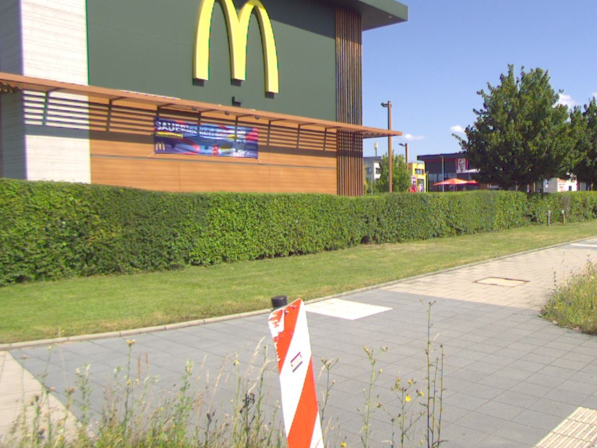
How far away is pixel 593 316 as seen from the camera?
657 cm

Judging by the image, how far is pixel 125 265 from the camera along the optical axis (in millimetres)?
11149

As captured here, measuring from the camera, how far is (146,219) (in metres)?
11.3

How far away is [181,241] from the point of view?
11804mm

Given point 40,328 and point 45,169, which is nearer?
point 40,328

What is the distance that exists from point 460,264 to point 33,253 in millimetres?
7759

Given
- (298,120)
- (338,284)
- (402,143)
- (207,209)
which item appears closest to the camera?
(338,284)

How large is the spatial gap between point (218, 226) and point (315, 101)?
11.5 metres

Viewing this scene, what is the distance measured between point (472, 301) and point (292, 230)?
20.0 ft

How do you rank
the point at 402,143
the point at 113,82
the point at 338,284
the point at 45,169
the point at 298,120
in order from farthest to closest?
the point at 402,143
the point at 298,120
the point at 113,82
the point at 45,169
the point at 338,284

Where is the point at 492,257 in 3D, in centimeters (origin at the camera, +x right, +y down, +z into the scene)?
(438, 73, 1271)

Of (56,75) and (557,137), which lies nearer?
(56,75)

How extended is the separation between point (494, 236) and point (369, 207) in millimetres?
5065

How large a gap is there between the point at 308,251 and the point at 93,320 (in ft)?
24.3

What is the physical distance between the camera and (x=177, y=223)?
1171cm

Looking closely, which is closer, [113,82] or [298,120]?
[113,82]

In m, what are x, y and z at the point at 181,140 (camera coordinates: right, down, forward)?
(-3.53, -2.48, 18.55)

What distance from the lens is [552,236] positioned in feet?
58.9

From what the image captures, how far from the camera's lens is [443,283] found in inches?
380

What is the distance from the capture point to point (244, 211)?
1264cm

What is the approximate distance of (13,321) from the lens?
7138mm

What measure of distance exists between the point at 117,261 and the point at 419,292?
5.54m

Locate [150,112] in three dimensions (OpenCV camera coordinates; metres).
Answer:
(-4.28, -3.16, 17.86)
